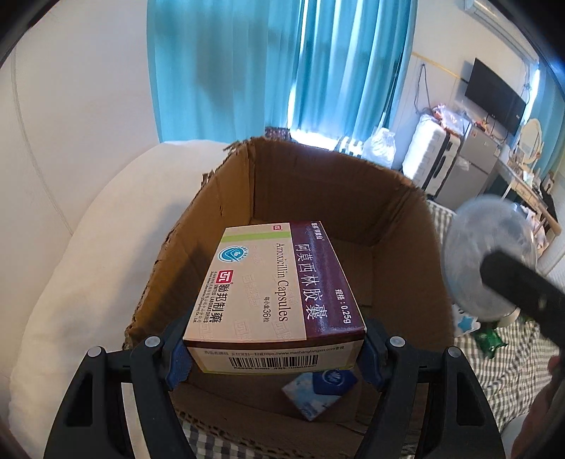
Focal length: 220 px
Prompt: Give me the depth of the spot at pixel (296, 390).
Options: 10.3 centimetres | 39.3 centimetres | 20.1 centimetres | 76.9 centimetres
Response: 20.1 centimetres

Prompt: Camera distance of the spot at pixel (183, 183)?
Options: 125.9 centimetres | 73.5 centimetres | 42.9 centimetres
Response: 42.9 centimetres

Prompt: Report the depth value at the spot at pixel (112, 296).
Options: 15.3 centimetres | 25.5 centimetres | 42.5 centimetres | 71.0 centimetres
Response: 25.5 centimetres

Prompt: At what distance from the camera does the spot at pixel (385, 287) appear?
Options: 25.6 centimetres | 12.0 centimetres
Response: 25.6 centimetres

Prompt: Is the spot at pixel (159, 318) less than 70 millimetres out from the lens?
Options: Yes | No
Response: No

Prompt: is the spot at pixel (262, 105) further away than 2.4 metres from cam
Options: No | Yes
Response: No

